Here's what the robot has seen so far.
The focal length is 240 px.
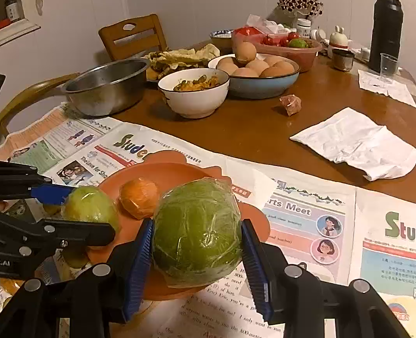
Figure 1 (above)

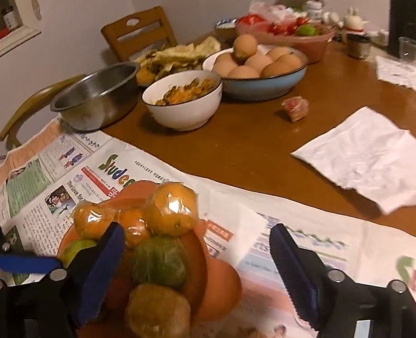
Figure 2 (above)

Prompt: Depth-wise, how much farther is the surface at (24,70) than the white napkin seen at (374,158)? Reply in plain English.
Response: The surface at (24,70) sits 54.5 cm further back.

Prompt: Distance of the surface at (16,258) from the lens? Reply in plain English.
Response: Roughly 12.5 cm.

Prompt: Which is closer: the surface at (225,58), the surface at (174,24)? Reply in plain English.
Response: The surface at (225,58).

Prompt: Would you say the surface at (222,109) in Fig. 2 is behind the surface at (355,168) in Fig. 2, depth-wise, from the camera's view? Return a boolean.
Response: True

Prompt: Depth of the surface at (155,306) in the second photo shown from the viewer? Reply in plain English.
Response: 11.7 cm, roughly.

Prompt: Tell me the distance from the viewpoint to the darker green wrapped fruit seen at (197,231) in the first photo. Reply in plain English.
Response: Close to 10.5 cm.

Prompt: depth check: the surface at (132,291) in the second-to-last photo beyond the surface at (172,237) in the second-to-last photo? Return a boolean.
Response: False

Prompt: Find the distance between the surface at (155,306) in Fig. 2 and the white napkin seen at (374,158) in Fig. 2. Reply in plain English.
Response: Estimated: 26.5 cm.

